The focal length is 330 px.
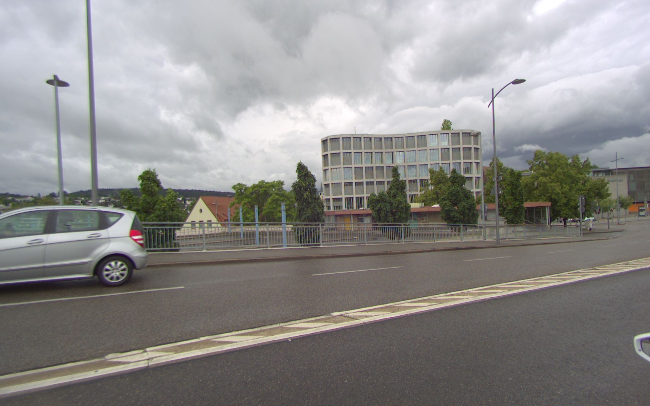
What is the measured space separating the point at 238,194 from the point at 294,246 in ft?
157

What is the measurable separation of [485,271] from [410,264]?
2211 mm

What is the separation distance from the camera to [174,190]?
12571mm

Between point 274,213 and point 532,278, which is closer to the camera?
point 532,278

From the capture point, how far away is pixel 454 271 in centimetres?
861

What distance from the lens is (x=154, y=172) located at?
41.1ft

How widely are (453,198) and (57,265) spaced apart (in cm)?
2003

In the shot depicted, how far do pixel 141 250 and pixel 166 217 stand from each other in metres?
0.81

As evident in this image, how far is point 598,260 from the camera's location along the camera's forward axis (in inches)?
420

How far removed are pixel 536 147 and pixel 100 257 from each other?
56728 millimetres

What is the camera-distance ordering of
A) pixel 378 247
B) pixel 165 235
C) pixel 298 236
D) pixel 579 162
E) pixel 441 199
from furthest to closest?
pixel 579 162 > pixel 441 199 > pixel 298 236 > pixel 378 247 > pixel 165 235

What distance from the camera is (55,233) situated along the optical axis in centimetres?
619

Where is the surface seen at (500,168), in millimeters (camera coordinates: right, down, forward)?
(29073, -5943, 56114)

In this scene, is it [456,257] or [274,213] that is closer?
[456,257]

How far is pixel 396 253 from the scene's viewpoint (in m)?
12.5

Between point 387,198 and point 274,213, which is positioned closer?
point 387,198

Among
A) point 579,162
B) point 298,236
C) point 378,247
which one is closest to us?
point 378,247

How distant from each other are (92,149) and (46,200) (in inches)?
2251

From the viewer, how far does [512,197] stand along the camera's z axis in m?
25.6

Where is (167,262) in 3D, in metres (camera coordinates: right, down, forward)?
(-3.45, 1.19, 7.20)

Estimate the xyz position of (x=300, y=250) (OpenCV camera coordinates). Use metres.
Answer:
(-0.98, 1.59, 12.17)

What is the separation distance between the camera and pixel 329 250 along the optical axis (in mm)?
12416

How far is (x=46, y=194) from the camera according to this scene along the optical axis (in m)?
51.7
